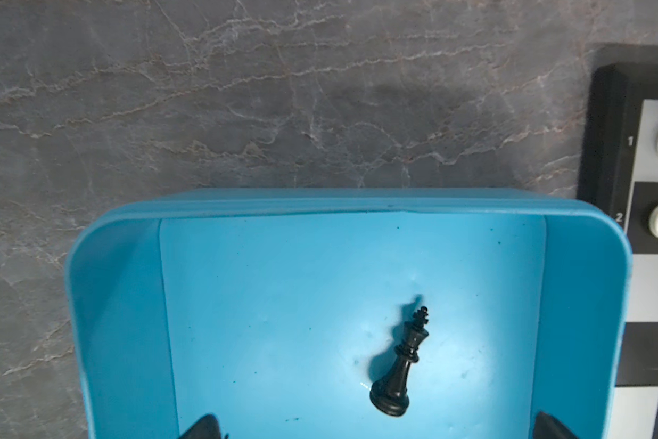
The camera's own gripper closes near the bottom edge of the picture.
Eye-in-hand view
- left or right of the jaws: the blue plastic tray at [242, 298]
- Left
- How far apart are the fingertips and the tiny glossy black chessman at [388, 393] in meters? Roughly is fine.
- 0.08 m
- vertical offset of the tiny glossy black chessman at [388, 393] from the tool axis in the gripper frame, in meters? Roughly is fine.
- Down by 0.05 m
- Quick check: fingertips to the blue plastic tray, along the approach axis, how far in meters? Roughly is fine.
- 0.08 m
